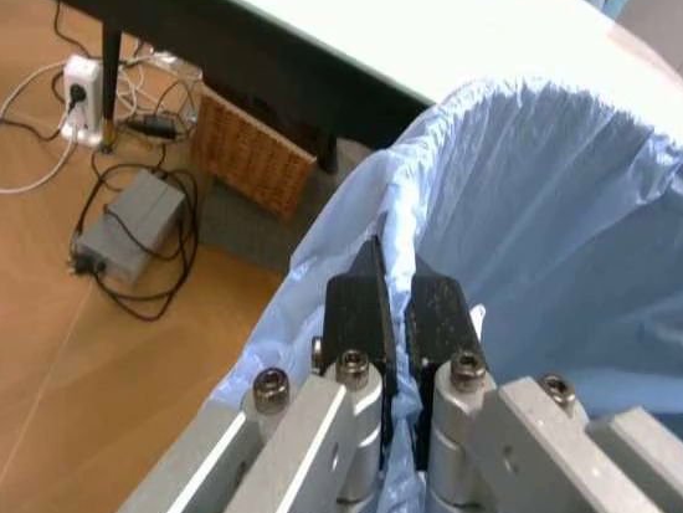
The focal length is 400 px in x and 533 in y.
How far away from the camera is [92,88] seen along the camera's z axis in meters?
1.065

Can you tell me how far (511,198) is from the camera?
207 mm

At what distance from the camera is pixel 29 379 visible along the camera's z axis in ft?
2.597

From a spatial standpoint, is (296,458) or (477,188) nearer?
(296,458)

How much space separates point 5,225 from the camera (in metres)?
0.936

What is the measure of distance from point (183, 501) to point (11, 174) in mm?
1239

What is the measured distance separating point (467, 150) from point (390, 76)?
0.277 ft

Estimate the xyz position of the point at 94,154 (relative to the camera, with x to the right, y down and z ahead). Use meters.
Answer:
(-0.685, -0.212, 1.132)

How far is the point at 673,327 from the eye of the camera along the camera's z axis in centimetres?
21.0

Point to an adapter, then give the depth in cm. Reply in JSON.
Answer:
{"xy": [129, 221], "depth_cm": 100.5}

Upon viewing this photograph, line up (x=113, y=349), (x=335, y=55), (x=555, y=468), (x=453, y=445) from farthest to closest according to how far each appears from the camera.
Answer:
(x=113, y=349)
(x=335, y=55)
(x=453, y=445)
(x=555, y=468)

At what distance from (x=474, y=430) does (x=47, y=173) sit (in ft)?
4.121

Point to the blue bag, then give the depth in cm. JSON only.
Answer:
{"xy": [555, 201], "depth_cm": 20.9}

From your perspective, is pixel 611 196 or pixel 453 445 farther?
pixel 611 196

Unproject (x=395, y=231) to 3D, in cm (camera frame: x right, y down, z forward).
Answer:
(1.6, -0.6, 12.1)

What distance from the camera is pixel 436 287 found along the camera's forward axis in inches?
4.35

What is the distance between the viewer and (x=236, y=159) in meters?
1.039

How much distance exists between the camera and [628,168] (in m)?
0.196

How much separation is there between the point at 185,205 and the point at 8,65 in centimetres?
61.3
